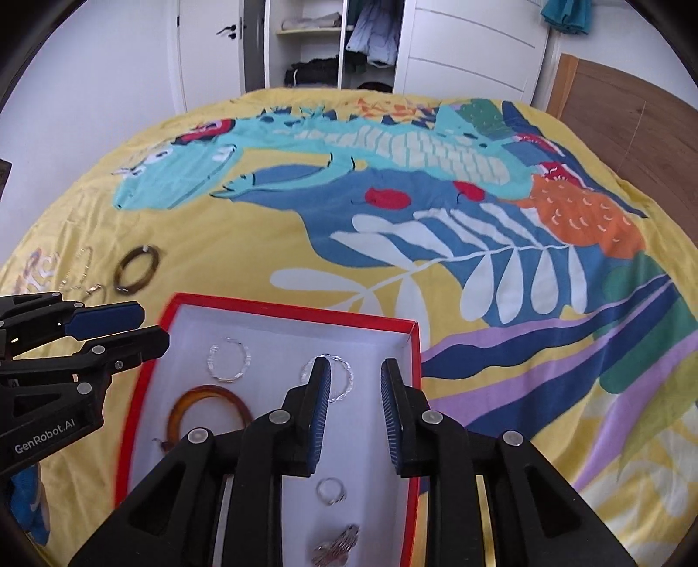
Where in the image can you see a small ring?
(332, 491)

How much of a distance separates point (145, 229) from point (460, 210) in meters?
0.452

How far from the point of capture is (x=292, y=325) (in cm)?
20.7

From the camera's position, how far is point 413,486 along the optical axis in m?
0.129

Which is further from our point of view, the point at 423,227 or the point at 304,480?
the point at 423,227

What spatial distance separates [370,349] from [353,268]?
85 mm

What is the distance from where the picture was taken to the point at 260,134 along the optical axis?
50.1cm

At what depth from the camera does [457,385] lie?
19.7 cm

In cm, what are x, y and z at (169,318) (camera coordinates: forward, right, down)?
(18.7, -15.6, 1.8)

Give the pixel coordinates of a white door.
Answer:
[210, 48]

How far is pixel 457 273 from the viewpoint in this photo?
26.1 centimetres

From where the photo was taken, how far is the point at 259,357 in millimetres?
206

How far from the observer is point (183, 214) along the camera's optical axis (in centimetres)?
31.7

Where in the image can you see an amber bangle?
(210, 393)

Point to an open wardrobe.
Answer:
(340, 44)

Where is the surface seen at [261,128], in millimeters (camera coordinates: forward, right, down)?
(521, -224, -401)

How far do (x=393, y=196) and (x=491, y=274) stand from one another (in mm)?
171

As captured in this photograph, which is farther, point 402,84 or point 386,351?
point 402,84

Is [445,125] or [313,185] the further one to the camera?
[445,125]

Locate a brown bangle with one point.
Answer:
(136, 268)

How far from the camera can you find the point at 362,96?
79.9 cm

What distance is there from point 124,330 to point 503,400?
0.283 meters
